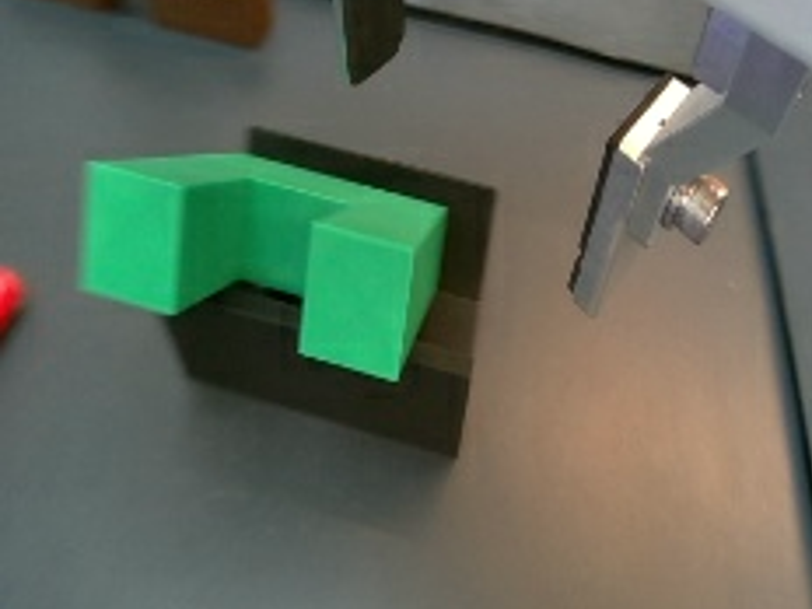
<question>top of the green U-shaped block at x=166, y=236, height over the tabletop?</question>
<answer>3.7 inches</answer>
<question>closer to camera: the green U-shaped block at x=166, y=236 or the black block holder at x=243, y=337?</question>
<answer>the green U-shaped block</answer>
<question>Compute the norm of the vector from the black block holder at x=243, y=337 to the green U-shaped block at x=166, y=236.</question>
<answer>2.0 inches</answer>
